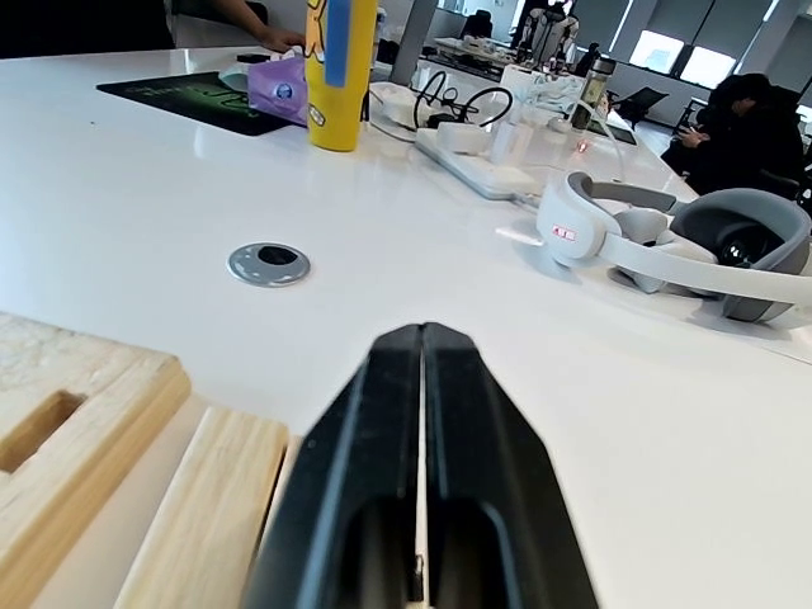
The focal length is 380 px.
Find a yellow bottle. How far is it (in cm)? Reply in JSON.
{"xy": [339, 24], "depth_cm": 42.0}
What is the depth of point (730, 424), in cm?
26.8
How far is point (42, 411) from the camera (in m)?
0.149
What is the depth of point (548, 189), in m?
0.410
